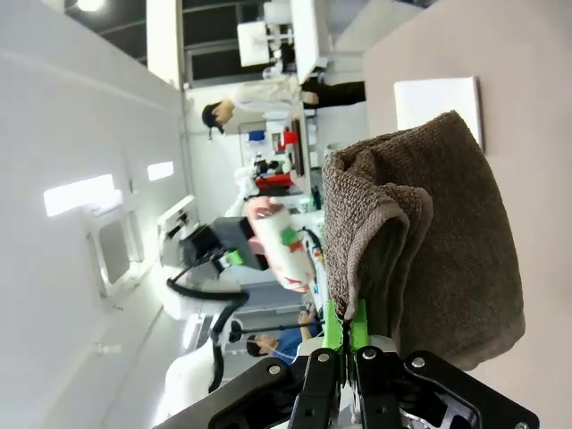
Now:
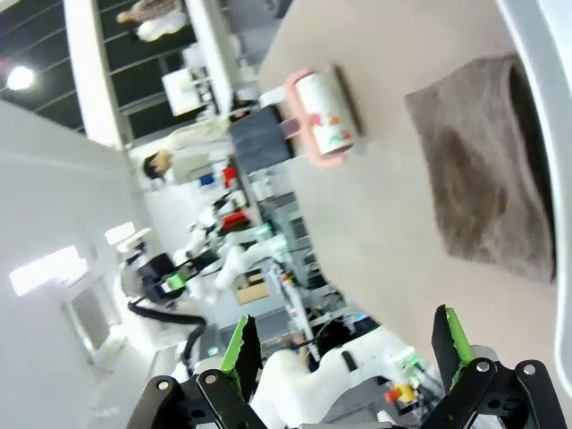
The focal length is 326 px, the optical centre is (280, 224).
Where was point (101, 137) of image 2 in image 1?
[161, 71]
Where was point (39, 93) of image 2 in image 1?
[107, 17]
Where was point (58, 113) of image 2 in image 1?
[122, 40]
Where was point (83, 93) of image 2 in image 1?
[151, 25]
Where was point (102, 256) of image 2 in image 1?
[138, 190]
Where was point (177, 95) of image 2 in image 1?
[247, 46]
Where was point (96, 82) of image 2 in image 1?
[166, 18]
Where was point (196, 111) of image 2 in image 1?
[263, 65]
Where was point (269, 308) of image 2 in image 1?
hidden
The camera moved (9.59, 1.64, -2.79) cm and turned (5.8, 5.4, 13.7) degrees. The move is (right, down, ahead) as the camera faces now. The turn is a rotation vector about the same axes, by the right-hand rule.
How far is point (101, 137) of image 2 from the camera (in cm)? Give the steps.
Match in image 1: (161, 71)
Lens distortion: too large to triangulate
Depth by eye ≈ 510.4 cm
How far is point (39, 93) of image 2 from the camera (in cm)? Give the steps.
Match in image 1: (107, 17)
Lens distortion: too large to triangulate
Depth by eye ≈ 428.7 cm
